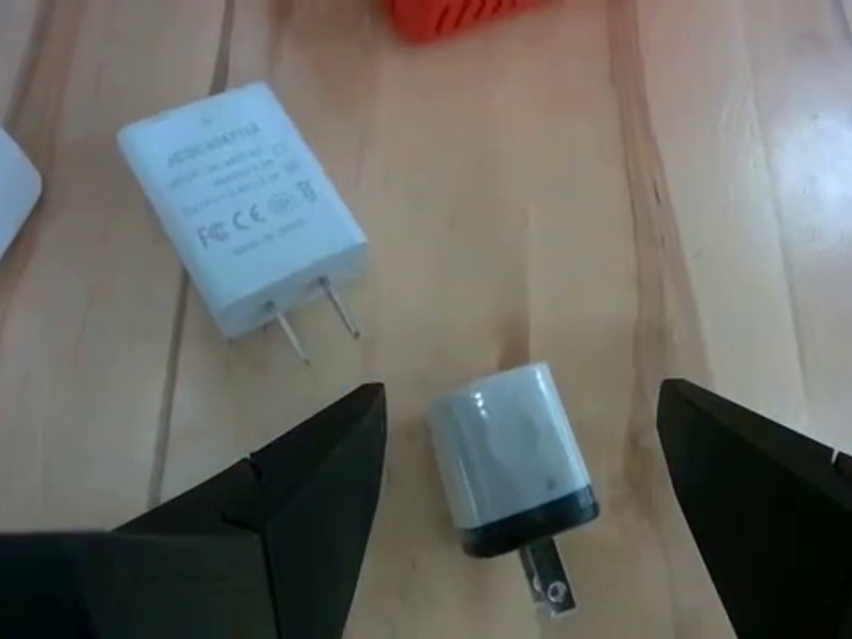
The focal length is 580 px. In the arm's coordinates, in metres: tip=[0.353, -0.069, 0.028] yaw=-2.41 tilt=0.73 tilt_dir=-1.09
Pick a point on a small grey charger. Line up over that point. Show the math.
Small grey charger: pixel (512, 457)
Spot straight below the gripper: (517, 430)
Offset right in the image ≈ -0.001 m
Offset up in the image ≈ -0.006 m
Image right, in the arm's axes = (cos(yaw), sin(yaw)) = (cos(-2.41), sin(-2.41)) = (-0.744, -0.668)
Image up, in the arm's axes = (-sin(yaw), cos(yaw)) = (0.668, -0.744)
Move = offset right × image right + offset up × image up = -0.001 × (-0.744, -0.668) + (-0.006) × (0.668, -0.744) = (-0.003, 0.005) m
New position = tip + move = (0.353, -0.069) + (-0.003, 0.005) = (0.350, -0.064) m
Distance to move = √((-0.003)² + 0.005²) = 0.006 m
Lined up before moving (within 0.02 m)? 0.006 < 0.02, so yes
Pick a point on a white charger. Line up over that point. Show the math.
White charger: pixel (244, 203)
Spot straight below the gripper: (517, 430)
Offset right in the image ≈ -0.060 m
Offset up in the image ≈ 0.045 m
Image right, in the arm's axes = (cos(yaw), sin(yaw)) = (cos(-2.41), sin(-2.41)) = (-0.744, -0.668)
Image up, in the arm's axes = (-sin(yaw), cos(yaw)) = (0.668, -0.744)
Move = offset right × image right + offset up × image up = -0.060 × (-0.744, -0.668) + 0.045 × (0.668, -0.744) = (0.075, 0.007) m
New position = tip + move = (0.353, -0.069) + (0.075, 0.007) = (0.428, -0.062) m
Distance to move = √(0.075² + 0.007²) = 0.075 m
Lined up before moving (within 0.02 m)? 0.075 ≥ 0.02, so no
